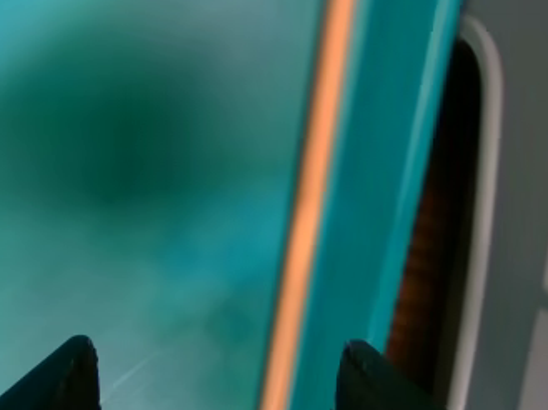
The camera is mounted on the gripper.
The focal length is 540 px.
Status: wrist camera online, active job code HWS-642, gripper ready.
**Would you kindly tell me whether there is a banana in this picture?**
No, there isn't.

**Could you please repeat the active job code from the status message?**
The active job code is HWS-642.

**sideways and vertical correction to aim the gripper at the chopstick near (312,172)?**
Right: 25 mm; up: 12 mm

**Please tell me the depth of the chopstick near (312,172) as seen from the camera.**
About 141 mm

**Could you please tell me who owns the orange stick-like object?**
I'm afraid the photo can't show who owns it.

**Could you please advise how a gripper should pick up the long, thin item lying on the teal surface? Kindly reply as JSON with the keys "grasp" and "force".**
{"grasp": "close the fingers across its narrow width, near the middle", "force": "gentle"}

